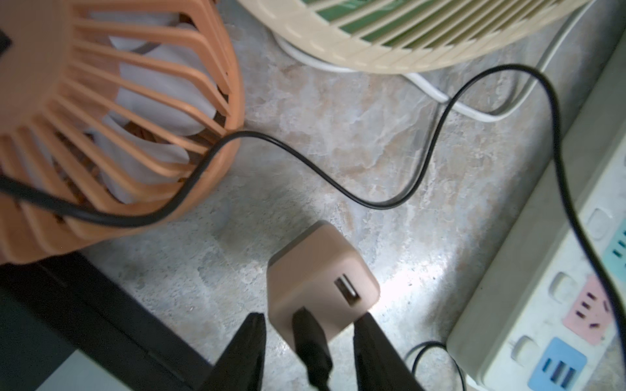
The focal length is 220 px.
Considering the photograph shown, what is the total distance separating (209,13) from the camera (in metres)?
0.08

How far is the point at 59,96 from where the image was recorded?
0.06 m

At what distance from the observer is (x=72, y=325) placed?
9.1cm

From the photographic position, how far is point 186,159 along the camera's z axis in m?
0.09

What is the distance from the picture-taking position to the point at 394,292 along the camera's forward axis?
14.8cm

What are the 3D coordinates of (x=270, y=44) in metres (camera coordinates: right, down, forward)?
(-0.022, -0.079, 0.121)

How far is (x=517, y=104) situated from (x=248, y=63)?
0.17 m

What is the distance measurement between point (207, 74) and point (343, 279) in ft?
0.32

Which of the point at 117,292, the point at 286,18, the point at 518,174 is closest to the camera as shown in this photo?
the point at 286,18

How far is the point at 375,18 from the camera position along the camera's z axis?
0.09m

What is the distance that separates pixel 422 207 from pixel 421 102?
62mm

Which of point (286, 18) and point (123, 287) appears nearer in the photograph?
point (286, 18)

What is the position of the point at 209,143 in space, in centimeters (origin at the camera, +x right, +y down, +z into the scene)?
(-5.0, -2.5, 10.9)

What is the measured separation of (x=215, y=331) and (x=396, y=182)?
0.466 feet

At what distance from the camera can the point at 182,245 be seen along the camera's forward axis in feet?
0.41

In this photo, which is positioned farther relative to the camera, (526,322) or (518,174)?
(518,174)

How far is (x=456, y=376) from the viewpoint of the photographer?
0.16 metres
